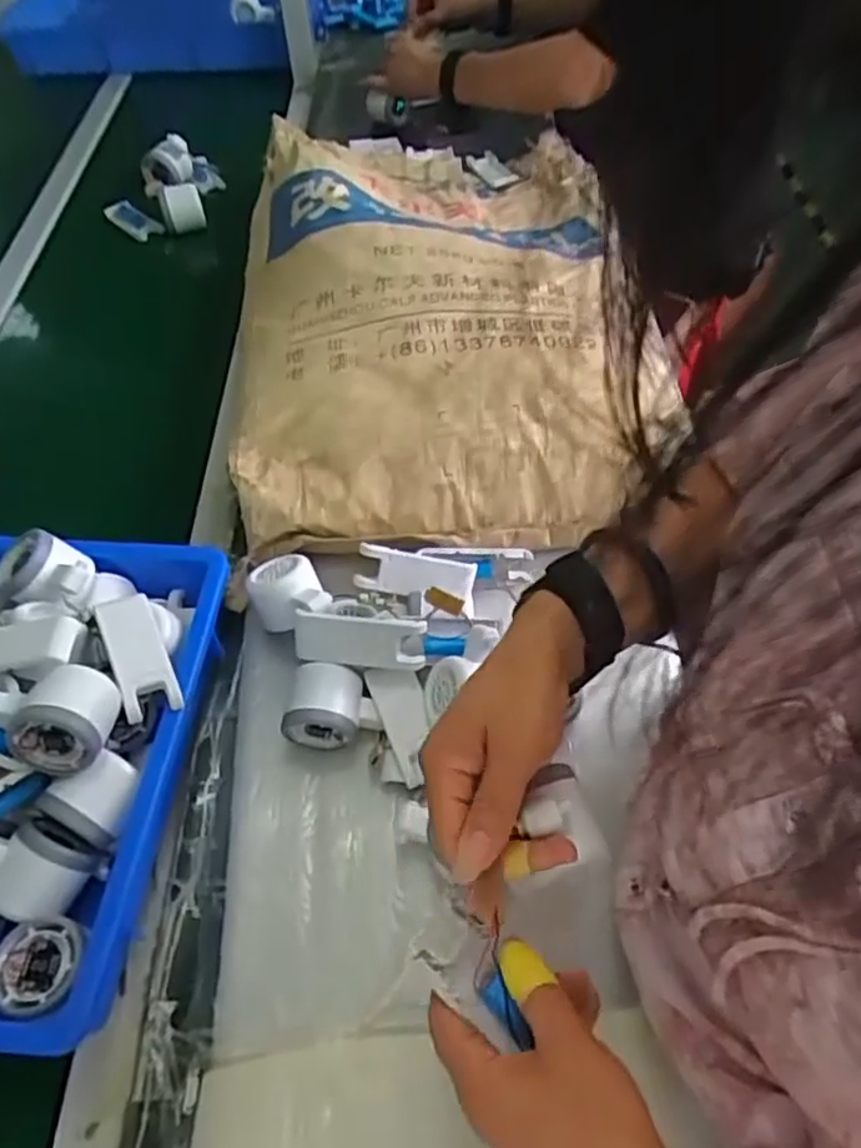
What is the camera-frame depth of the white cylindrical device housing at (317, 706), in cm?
60.7
